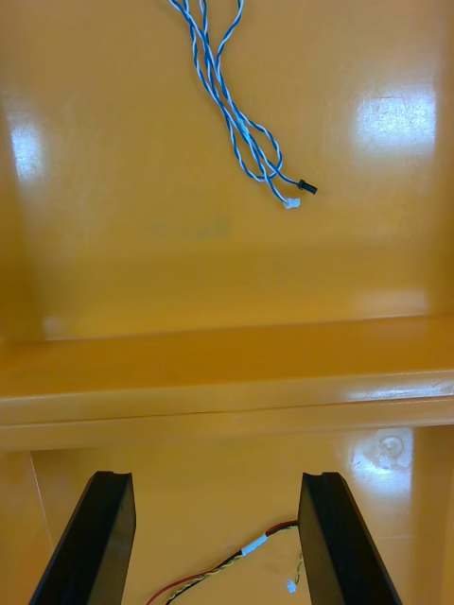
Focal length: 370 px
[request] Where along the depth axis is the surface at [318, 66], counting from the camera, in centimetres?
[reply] It's 19.9 cm away.
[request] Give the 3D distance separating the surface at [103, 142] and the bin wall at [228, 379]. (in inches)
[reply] Around 5.9 in.
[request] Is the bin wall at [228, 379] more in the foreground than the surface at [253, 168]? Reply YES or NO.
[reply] YES.
